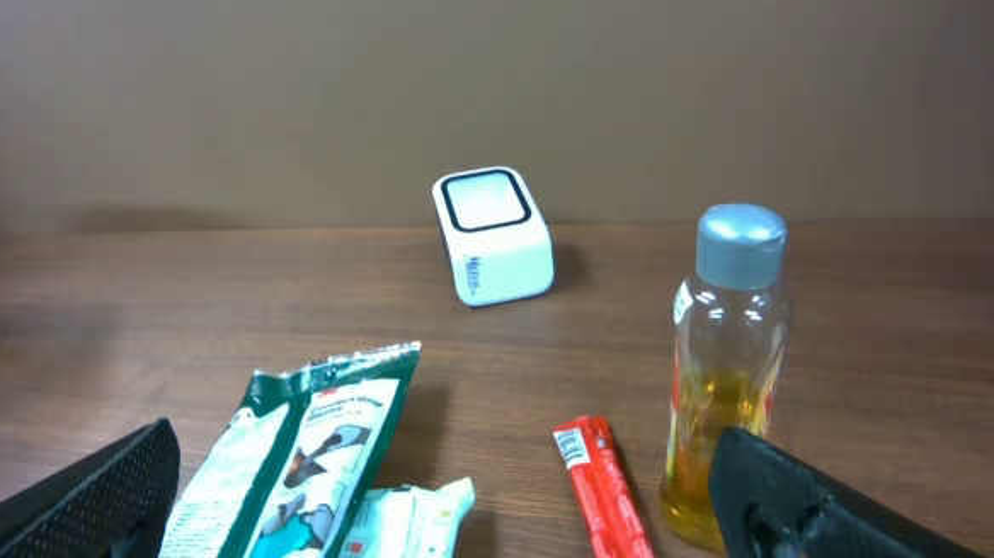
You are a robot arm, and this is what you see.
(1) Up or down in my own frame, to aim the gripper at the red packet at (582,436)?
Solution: down
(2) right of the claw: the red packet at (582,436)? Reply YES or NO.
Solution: YES
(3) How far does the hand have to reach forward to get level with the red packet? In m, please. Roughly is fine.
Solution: 0.18 m
